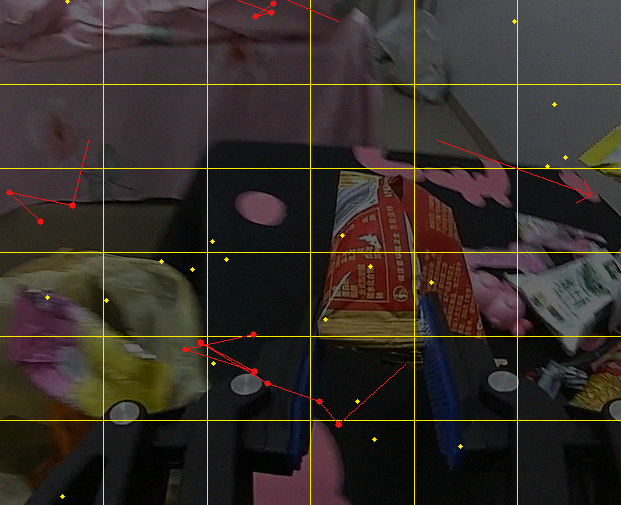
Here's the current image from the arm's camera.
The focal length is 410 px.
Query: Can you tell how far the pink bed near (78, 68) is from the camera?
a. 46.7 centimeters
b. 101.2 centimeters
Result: a
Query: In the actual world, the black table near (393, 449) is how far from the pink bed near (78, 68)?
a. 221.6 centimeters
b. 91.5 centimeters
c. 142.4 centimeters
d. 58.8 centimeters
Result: d
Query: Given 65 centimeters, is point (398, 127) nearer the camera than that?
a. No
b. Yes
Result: a
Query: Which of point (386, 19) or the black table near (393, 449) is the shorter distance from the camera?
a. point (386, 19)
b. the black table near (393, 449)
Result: b
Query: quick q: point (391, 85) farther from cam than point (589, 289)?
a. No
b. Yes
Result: b
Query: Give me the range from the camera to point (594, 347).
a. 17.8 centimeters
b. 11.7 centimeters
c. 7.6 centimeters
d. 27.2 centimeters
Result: d
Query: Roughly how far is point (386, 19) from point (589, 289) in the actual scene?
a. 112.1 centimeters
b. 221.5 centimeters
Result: b
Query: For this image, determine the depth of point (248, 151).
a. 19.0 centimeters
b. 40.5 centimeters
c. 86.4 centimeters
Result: b
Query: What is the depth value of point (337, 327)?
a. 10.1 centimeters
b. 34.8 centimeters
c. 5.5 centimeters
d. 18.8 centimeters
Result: a
